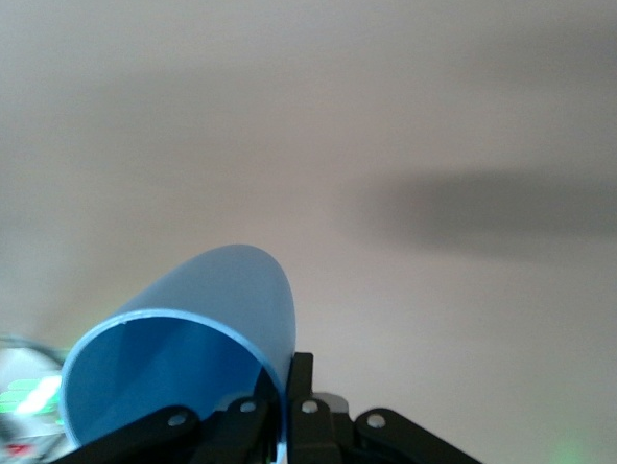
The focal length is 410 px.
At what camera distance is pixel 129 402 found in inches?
6.13

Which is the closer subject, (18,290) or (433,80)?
(433,80)

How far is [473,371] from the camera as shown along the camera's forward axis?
422mm

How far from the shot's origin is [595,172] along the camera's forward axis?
0.276m

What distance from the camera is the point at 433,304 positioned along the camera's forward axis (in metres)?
0.392

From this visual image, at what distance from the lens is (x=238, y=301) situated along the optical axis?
0.443 ft

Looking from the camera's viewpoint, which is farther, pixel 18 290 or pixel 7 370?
pixel 7 370

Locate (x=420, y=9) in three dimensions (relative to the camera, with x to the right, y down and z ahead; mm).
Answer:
(74, -146, 262)

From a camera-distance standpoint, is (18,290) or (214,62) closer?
(214,62)

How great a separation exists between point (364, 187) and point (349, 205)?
0.080 feet

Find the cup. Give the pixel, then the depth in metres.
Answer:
(195, 363), 0.188 metres

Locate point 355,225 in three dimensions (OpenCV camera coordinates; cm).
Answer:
(4.3, -0.6, 37.4)

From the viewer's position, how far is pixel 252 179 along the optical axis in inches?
15.22

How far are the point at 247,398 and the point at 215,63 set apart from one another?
0.292 meters

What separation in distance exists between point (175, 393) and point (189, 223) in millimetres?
298

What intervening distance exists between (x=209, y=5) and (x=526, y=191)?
11.10 inches

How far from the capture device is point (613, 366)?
1.168 feet

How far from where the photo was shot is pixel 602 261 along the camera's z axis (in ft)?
1.011
